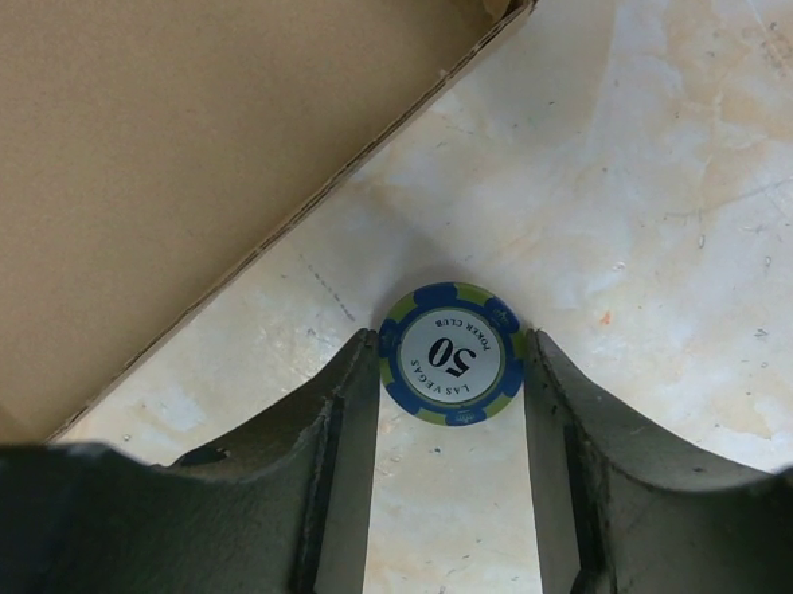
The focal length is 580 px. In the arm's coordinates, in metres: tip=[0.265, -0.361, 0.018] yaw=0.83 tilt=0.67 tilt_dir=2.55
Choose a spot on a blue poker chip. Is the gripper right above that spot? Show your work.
Blue poker chip: at (453, 328)
Going straight down, the gripper lands at: (453, 346)
Offset right in the picture ≈ 0.001 m
Offset up in the picture ≈ 0.005 m
Picture right, in the arm's axes = (cos(yaw), sin(yaw)) = (cos(0.83), sin(0.83)) = (0.675, 0.738)
Picture up, in the arm's axes = (-sin(yaw), cos(yaw)) = (-0.738, 0.675)
Move = offset right × picture right + offset up × picture up = 0.001 × (0.675, 0.738) + 0.005 × (-0.738, 0.675) = (-0.003, 0.004) m
New position = tip + move = (0.265, -0.361) + (-0.003, 0.004) = (0.262, -0.357) m
Length of the move = √((-0.003)² + 0.004²) = 0.005 m
Lined up (within 0.02 m)? 0.005 < 0.02, so yes
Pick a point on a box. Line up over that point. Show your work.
Box: at (144, 96)
Going straight down, the gripper lands at: (453, 346)
Offset right in the picture ≈ -0.075 m
Offset up in the picture ≈ 0.063 m
Picture right, in the arm's axes = (cos(yaw), sin(yaw)) = (cos(0.83), sin(0.83)) = (0.675, 0.738)
Picture up, in the arm's axes = (-sin(yaw), cos(yaw)) = (-0.738, 0.675)
Move = offset right × picture right + offset up × picture up = -0.075 × (0.675, 0.738) + 0.063 × (-0.738, 0.675) = (-0.097, -0.013) m
New position = tip + move = (0.265, -0.361) + (-0.097, -0.013) = (0.168, -0.374) m
Length of the move = √((-0.097)² + (-0.013)²) = 0.098 m
Lined up to begin with (within 0.02 m)? 0.098 ≥ 0.02, so no
